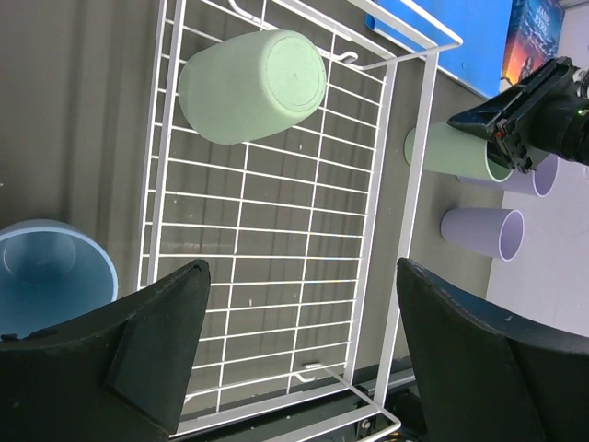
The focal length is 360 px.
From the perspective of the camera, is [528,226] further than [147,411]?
Yes

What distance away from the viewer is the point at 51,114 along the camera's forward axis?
0.28 m

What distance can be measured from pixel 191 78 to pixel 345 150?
0.747ft

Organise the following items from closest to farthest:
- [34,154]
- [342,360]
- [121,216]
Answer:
1. [34,154]
2. [121,216]
3. [342,360]

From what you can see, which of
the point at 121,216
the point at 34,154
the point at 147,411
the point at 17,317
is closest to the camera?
the point at 147,411

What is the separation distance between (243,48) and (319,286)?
0.31 metres

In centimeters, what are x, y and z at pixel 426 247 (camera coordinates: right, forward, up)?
(20.8, 58.7, -4.2)

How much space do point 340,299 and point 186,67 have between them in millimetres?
338

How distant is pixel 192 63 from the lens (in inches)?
11.11

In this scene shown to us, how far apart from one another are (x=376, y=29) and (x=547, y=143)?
9.23 inches

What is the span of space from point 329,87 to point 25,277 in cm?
35.4

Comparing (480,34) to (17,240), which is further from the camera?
(480,34)

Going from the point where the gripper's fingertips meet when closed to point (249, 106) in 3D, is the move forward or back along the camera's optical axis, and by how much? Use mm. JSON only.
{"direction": "forward", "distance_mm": 82}

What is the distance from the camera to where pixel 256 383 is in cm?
41.9

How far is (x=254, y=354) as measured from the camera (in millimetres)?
417

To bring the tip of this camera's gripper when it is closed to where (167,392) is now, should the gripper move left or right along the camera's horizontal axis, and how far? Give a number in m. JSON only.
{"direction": "left", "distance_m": 0.040}

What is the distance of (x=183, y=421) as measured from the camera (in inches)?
14.49

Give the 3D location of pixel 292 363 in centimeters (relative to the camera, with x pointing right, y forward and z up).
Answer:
(-0.9, 44.6, -17.6)

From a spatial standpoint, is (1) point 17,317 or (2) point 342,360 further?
(2) point 342,360

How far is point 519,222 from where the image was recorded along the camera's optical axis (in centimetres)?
55.0

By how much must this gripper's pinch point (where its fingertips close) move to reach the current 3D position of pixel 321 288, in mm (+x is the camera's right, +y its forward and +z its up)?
(28, 314, -67)

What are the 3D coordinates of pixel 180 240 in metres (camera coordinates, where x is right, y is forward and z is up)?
(-0.115, 0.348, -0.019)

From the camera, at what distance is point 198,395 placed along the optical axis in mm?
375

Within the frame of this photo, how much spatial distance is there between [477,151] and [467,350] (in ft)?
1.31

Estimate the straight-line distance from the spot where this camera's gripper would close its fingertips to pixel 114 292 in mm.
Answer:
139

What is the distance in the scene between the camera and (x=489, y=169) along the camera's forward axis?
0.46 m

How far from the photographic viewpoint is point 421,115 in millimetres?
377
